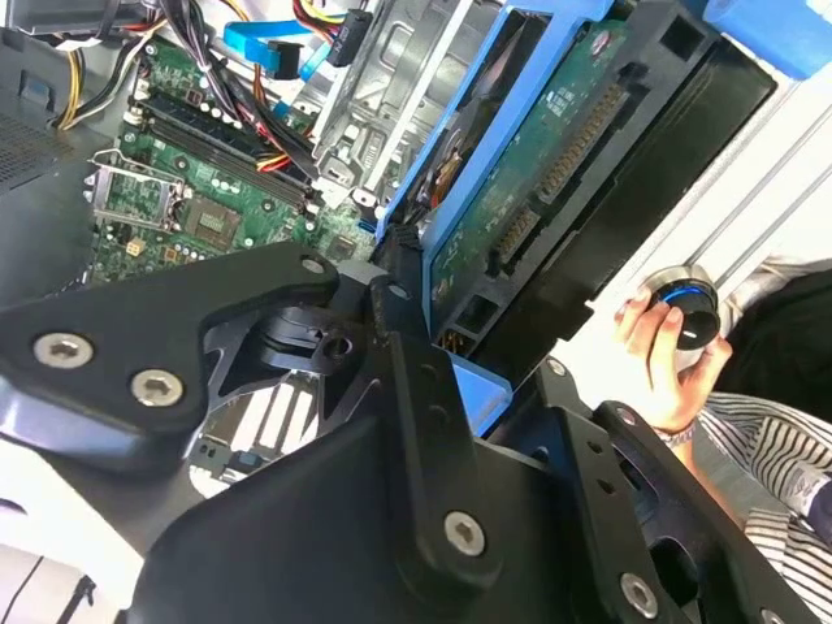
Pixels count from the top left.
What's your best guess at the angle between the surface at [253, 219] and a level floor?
2°
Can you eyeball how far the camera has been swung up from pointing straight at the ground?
32°
